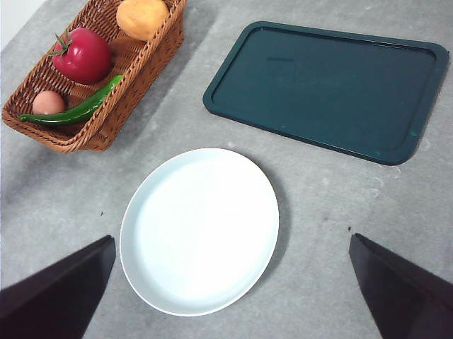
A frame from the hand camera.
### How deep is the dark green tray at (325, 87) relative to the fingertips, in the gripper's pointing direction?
295 millimetres.

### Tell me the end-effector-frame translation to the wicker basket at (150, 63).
Left by 117 millimetres, up by 47 millimetres and forward by 379 millimetres.

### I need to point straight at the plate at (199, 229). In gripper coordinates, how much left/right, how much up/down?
Left by 37 millimetres and down by 121 millimetres.

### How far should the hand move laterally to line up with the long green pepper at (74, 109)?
Left by 223 millimetres.

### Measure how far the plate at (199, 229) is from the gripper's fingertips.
240 millimetres.

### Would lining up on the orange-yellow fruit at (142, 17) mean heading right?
No.

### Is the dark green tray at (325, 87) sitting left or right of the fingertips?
Right.

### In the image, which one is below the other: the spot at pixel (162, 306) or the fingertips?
The spot at pixel (162, 306).

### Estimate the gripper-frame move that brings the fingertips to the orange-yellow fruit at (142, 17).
Left by 129 millimetres, up by 109 millimetres and forward by 408 millimetres.

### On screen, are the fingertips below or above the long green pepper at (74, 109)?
Below.

